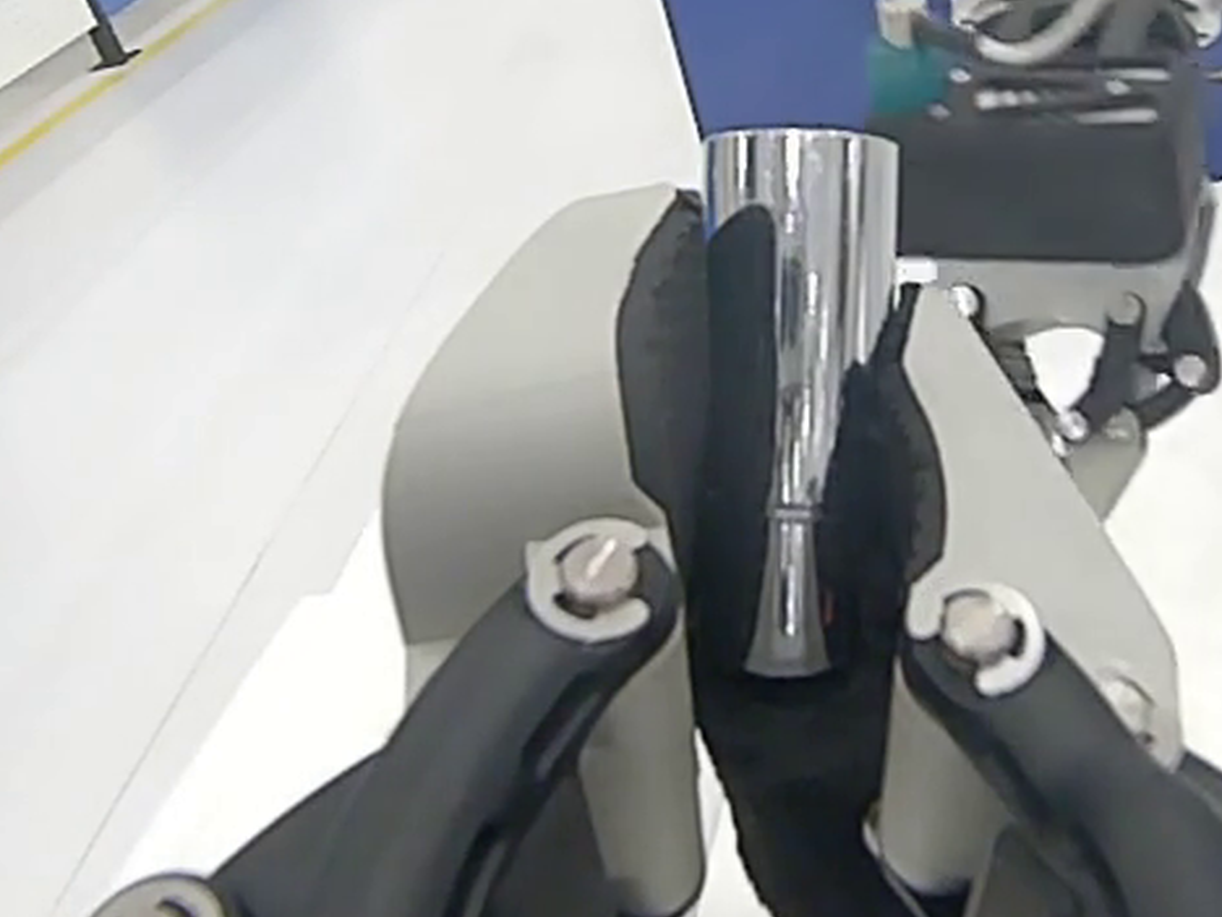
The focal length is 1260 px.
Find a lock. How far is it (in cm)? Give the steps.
Position in the image: (805, 293)
Edges: (801, 129), (801, 677)
Apparent size = 677 - 129 = 548 px
True size: about 5.3 cm
Depth = focal length * true size / apparent size = 1260 * 5.3 / 548 = 12.2 cm
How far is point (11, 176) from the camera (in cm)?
345.5
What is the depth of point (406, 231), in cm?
252.1
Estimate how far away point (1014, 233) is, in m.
0.250
